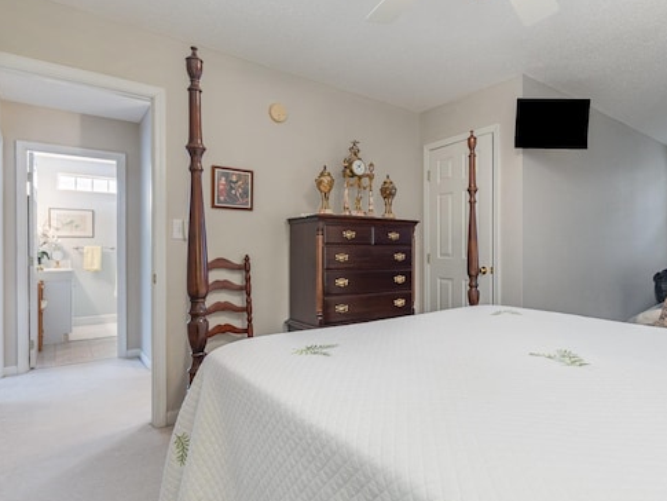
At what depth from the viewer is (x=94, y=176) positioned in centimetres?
625

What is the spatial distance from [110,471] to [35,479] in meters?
0.31

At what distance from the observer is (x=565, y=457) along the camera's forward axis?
58 centimetres

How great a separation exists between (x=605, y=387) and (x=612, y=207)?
403 cm

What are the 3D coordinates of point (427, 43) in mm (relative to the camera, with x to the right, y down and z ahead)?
(618, -1350, 2707)

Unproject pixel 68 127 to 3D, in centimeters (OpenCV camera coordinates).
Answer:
(-242, -113, 410)

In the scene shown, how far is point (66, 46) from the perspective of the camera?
2449 millimetres

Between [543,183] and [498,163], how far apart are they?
1.44 ft

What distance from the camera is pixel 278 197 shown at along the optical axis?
10.4 ft

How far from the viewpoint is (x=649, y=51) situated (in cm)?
270

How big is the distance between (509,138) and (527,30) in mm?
892

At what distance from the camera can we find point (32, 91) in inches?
142

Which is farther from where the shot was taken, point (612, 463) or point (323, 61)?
point (323, 61)

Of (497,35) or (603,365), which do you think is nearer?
(603,365)

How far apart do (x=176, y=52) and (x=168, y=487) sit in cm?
250

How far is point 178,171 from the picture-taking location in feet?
9.07

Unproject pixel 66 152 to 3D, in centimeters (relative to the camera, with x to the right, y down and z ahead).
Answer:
(-245, -91, 412)

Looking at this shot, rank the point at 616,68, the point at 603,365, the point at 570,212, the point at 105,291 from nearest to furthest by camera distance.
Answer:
the point at 603,365
the point at 616,68
the point at 570,212
the point at 105,291

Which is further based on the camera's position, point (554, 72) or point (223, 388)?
point (554, 72)

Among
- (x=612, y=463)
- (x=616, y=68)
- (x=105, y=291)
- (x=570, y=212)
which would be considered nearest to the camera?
(x=612, y=463)

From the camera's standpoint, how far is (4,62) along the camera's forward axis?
7.51 feet

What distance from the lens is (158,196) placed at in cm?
269

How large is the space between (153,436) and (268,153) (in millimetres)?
1974
